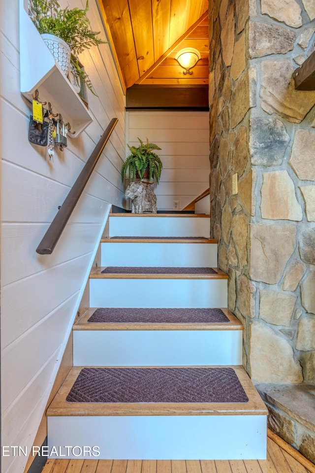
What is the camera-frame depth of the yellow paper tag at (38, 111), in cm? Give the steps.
Opposite edges: (37, 101), (37, 122)
Real size across the line of sight ≈ 7.6 cm
Apparent size = 122 - 101 = 21 px
Focal length ≈ 240 px
Depth = focal length × real size / apparent size = 240 × 7.6 / 21 = 86.9 cm
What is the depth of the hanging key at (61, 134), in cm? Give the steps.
Opposite edges: (60, 114), (60, 150)
Real size across the line of sight ≈ 15.7 cm
Apparent size = 150 - 114 = 36 px
Depth = focal length × real size / apparent size = 240 × 15.7 / 36 = 104.7 cm
